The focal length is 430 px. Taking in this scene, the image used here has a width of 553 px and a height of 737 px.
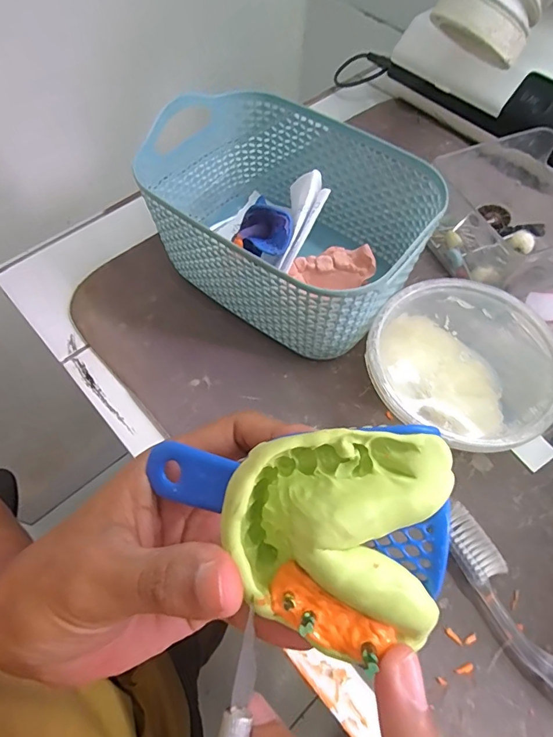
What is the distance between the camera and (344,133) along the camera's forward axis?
271mm

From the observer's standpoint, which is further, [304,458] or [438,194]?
[438,194]

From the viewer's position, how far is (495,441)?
0.21 meters

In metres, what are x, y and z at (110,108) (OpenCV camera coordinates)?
(-0.201, -0.316, 0.526)

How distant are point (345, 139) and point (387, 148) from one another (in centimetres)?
2.9

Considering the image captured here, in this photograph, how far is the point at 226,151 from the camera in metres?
0.31

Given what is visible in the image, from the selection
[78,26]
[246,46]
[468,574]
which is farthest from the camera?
[246,46]

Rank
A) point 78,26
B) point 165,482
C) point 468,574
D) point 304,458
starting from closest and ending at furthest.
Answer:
point 304,458, point 165,482, point 468,574, point 78,26

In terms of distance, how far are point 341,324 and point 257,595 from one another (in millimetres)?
146

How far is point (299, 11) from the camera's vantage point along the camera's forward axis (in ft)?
1.87

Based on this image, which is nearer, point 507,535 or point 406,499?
point 406,499

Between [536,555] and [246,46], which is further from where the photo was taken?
[246,46]

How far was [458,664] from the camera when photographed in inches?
8.02

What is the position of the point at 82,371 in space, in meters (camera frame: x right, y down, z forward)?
(-0.127, 0.002, 0.284)

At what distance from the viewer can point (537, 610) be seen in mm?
215

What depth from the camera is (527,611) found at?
0.21 m

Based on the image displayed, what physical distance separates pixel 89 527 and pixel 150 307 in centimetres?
17.7

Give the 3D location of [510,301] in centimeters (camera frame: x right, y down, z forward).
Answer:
(13.7, -3.9, 25.5)

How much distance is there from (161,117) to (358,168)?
125mm

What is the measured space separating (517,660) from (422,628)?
13.3 cm

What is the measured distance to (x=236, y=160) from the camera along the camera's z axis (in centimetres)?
31.8

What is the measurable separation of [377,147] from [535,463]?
20.8 cm

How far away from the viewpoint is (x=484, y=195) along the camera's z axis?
0.34 metres
